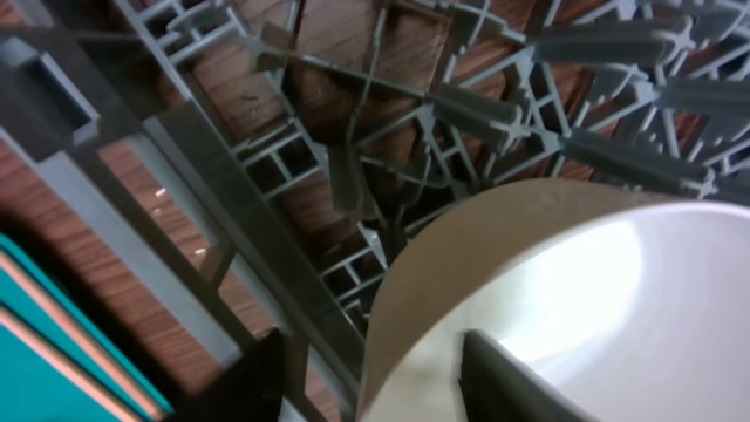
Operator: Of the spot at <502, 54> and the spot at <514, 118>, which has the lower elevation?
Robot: The spot at <502, 54>
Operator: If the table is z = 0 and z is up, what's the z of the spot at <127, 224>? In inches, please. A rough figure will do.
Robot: 4 inches
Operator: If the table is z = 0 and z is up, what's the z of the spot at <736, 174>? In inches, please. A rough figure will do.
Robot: 0 inches
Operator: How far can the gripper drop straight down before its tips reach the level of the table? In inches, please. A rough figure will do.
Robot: 5 inches
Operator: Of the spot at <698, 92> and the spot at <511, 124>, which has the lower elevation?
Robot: The spot at <698, 92>
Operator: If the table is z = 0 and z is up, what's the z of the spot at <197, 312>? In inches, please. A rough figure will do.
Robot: 4 inches
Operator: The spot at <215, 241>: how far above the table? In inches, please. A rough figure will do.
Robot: 3 inches
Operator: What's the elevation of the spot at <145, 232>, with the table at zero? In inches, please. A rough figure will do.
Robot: 4 inches
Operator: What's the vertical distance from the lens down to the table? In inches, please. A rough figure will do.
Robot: 7 inches
